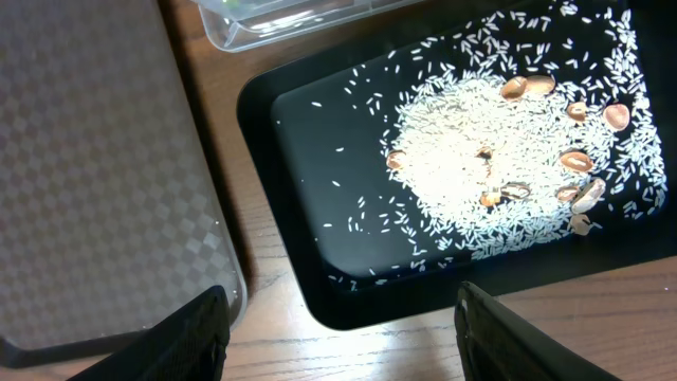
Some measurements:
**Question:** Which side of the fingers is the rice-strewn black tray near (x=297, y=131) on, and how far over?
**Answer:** 30 mm left

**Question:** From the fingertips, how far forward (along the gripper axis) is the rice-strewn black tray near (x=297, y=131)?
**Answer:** 184 mm

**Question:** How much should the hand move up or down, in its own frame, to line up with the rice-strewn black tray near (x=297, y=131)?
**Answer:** 2 mm up

